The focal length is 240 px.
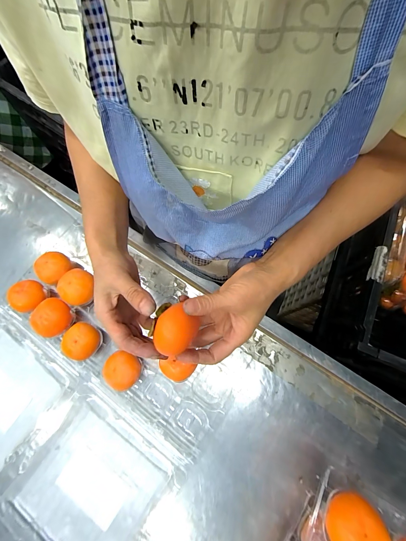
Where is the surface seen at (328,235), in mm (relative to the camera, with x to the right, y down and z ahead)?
(138, -39, 262)

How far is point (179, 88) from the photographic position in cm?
16.1

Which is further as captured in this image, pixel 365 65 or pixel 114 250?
pixel 114 250

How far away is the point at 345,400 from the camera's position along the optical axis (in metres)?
0.373

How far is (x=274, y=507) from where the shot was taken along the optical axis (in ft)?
1.103

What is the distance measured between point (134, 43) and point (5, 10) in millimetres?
119

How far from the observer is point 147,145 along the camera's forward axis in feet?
0.611

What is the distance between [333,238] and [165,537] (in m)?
0.455

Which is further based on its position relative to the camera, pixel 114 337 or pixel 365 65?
pixel 114 337

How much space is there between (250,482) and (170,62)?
1.605 ft

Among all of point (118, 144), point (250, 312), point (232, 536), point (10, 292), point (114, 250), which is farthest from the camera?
point (10, 292)

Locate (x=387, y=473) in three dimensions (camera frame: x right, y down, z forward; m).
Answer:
(0.272, 0.300, 0.349)

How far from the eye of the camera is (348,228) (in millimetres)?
267

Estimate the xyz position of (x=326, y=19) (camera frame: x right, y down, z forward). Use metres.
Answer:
(0.062, -0.125, 0.118)

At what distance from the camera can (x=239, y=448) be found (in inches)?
14.05

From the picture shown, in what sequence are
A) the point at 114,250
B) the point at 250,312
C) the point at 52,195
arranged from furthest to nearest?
the point at 52,195 → the point at 114,250 → the point at 250,312

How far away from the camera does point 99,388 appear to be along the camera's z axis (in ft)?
1.220

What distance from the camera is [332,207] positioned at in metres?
0.265

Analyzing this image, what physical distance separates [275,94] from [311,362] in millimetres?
381

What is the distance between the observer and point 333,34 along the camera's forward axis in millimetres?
122

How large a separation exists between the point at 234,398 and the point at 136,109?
39.7 cm

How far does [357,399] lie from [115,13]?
51.5 cm

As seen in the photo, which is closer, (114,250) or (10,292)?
(114,250)
